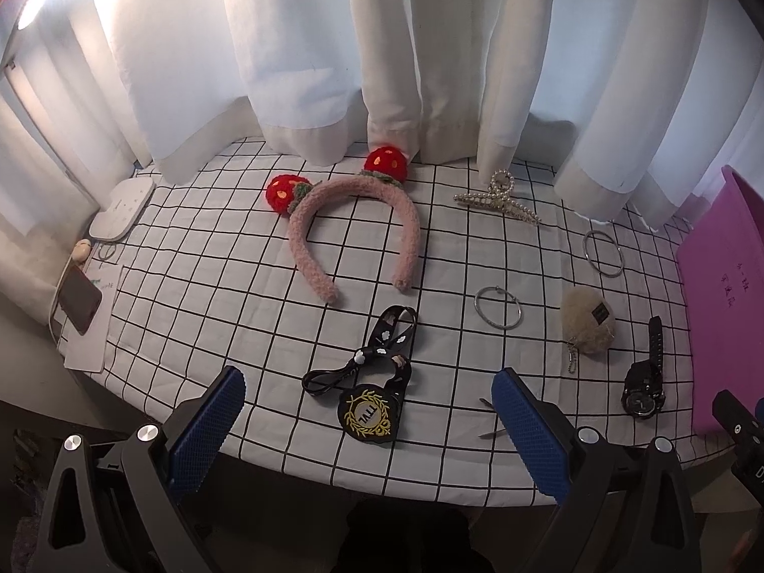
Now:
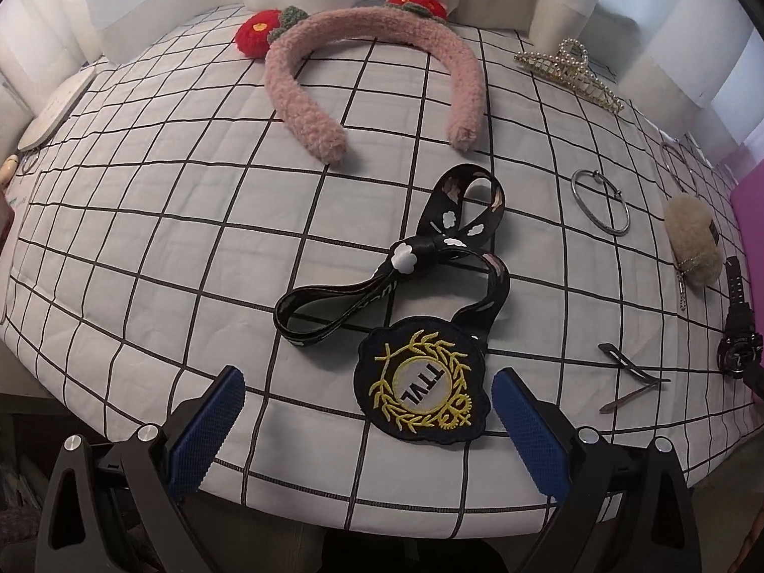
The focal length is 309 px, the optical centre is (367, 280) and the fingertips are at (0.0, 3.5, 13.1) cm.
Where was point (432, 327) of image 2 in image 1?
[372, 388]
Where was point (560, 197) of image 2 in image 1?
[463, 310]
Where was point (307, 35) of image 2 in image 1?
[312, 205]
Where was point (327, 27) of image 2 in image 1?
[324, 195]
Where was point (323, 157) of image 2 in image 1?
[324, 299]
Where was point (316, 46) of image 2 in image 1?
[319, 207]
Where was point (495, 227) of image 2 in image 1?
[412, 338]
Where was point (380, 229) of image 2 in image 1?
[352, 340]
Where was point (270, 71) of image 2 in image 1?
[292, 241]
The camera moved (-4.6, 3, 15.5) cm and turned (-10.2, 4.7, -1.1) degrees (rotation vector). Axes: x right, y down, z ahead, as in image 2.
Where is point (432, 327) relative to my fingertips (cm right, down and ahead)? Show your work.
In image 1: (372, 388)
Lens distortion: small
Without the rotation = (372, 388) rotated by (10.2, -4.7, 1.1) degrees = (345, 329)
Disparity in x = 345 - 432 = -87 px
Pixels from centre = 345 - 367 = -22 px
Depth = (focal length · move right - pixels from centre · move ahead) / disparity = (309 · (-4.6) - (-22) · 15.5) / (-87) = (-1421.4 - (-341)) / (-87) = -1080.4 / (-87) = 12.4 cm
Right of the camera = (x - centre x) · depth / focal length = (432 - 367) · 12.4 / 309 = 2.6 cm
Down from the camera = (y - centre y) · depth / focal length = (327 - 280) · 12.4 / 309 = 1.9 cm
From the fingertips = (right, down, depth) - fingertips = (2.6, 1.9, 12.4) - (0.0, 3.5, 13.1) = (2.6, -1.6, -0.7) cm
If I closed now, would that point be between the fingertips? maybe
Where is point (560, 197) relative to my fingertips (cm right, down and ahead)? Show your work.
In image 1: (463, 310)
Lens distortion: too large to triangulate
Estimated depth ≈ 16.0 cm
Right of the camera ≈ 12.0 cm
Down from the camera ≈ -5.2 cm
From the fingertips = (right, down, depth) - fingertips = (12.0, -5.2, 16.0) - (0.0, 3.5, 13.1) = (12.0, -8.7, 2.9) cm
If I closed now, would that point be between the fingertips? no
